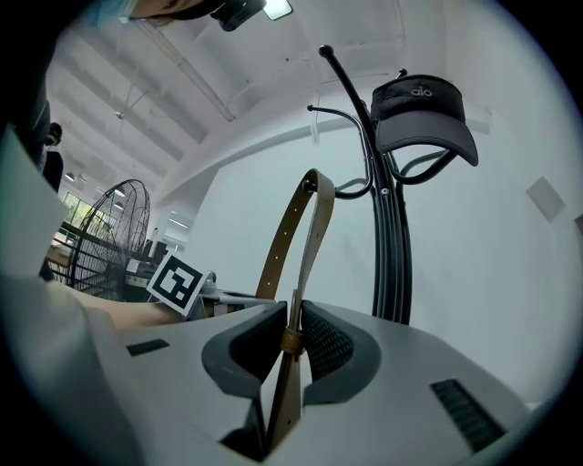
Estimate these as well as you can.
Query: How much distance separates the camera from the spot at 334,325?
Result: 6.8 cm
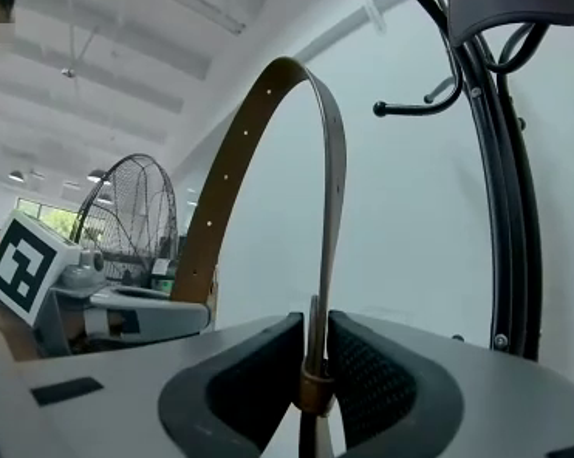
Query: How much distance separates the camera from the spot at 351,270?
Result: 63.7 cm
